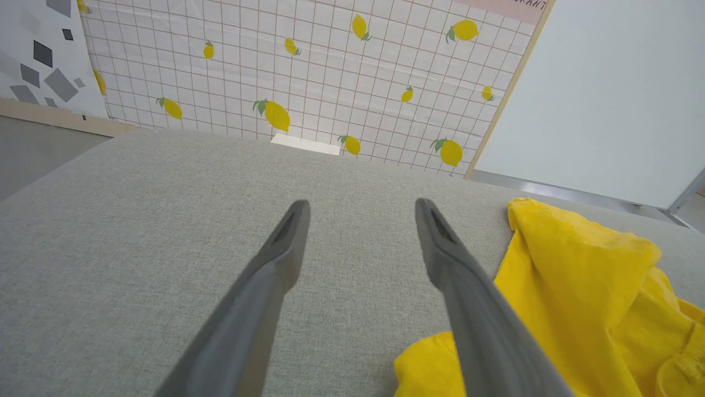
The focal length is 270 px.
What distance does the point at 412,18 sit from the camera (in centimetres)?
69.3

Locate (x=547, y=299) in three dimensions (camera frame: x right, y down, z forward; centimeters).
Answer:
(15.9, 9.2, 21.4)

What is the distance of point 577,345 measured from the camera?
0.586 ft

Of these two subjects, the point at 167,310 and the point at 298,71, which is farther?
the point at 298,71

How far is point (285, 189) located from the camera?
11.28 inches

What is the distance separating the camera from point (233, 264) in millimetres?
198

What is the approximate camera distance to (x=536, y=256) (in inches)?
9.64

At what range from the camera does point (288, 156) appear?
0.364m

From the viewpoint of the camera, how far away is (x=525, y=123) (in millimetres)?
1008

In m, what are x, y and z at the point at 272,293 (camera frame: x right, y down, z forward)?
(-0.021, 0.028, 0.071)

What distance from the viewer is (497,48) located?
723 mm

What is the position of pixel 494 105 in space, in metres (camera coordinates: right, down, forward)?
(0.429, -0.249, 0.807)

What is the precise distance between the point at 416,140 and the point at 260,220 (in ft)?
2.374

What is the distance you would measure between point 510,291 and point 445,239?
182 mm

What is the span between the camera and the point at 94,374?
0.130 m

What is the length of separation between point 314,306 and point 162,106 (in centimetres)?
93.7

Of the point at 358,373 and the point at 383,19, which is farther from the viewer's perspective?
the point at 383,19

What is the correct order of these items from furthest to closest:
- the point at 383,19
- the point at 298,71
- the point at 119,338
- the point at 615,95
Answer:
the point at 615,95
the point at 298,71
the point at 383,19
the point at 119,338

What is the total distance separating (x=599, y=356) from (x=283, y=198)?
27.2cm

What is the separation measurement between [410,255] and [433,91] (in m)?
0.678

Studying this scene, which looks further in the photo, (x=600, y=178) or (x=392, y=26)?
(x=600, y=178)

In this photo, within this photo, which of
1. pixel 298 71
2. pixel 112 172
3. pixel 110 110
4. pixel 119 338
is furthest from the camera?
pixel 110 110

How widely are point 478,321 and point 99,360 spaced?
193mm
